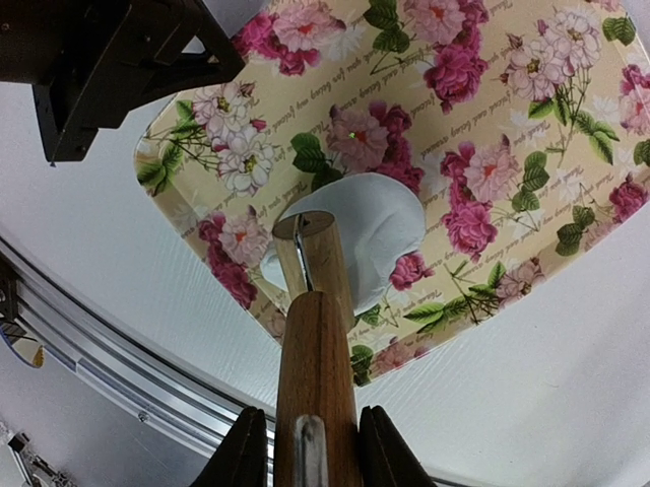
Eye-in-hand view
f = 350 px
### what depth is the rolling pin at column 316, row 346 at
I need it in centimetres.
10.9

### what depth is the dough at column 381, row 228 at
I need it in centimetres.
17.1

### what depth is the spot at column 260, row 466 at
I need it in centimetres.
6.5

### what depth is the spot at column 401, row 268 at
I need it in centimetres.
20.4

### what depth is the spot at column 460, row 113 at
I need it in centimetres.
16.7

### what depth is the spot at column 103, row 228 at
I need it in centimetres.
23.2

